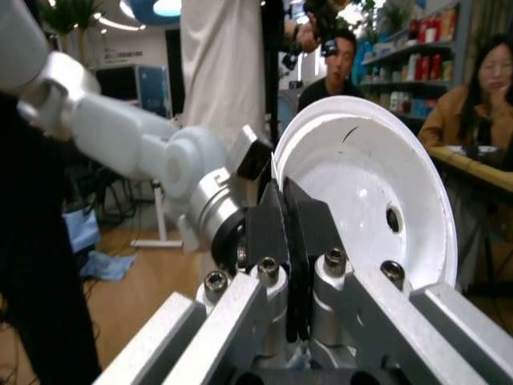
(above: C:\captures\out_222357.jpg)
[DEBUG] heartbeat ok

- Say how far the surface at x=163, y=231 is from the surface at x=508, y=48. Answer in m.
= 2.60
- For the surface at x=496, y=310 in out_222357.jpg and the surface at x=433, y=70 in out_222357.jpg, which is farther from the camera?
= surface at x=433, y=70 in out_222357.jpg
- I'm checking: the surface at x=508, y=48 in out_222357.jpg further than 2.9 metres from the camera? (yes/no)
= no
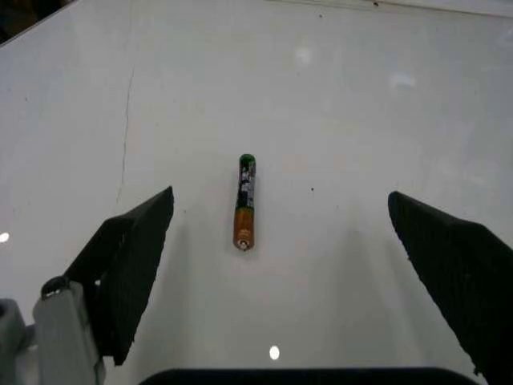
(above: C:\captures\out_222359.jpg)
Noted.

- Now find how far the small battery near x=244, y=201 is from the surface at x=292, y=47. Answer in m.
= 0.15
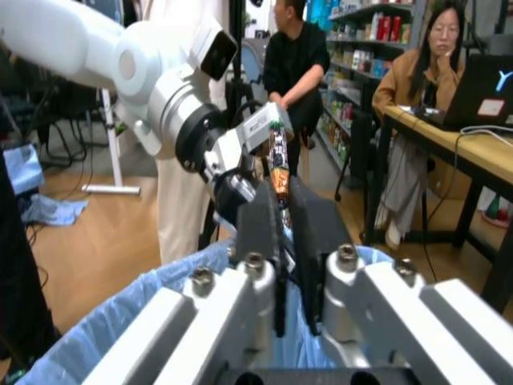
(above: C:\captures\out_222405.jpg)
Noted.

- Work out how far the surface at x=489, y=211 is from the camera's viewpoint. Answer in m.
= 2.20
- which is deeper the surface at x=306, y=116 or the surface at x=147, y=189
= surface at x=147, y=189
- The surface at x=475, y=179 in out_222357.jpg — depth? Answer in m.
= 1.18
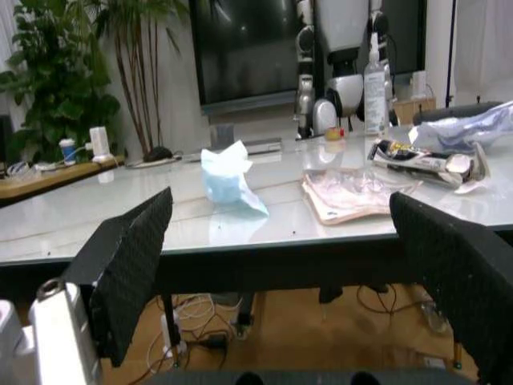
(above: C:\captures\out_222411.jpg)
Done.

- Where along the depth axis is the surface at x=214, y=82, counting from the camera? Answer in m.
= 2.56
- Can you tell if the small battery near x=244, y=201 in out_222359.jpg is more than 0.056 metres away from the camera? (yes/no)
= yes
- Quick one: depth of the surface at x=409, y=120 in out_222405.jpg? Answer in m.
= 1.35
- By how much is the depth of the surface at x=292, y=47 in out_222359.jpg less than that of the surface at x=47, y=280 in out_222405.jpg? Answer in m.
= 1.35
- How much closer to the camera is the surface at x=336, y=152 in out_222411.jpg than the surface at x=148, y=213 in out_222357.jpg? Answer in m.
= 2.52
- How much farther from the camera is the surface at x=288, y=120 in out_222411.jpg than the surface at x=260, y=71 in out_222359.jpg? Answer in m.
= 2.40
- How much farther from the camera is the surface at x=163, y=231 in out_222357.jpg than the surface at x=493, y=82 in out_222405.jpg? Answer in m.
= 1.46
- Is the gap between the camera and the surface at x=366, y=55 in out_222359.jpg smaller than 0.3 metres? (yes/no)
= yes
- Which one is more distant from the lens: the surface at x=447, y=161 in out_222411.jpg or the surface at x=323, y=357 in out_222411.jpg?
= surface at x=323, y=357 in out_222411.jpg
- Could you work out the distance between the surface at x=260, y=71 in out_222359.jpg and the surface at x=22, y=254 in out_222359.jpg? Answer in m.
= 0.18
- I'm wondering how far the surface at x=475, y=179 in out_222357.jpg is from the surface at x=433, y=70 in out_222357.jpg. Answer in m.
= 1.20
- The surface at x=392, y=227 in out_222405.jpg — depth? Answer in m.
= 1.78
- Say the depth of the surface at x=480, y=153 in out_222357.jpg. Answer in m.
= 1.22
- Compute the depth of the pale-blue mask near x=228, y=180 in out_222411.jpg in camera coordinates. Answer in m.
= 0.35
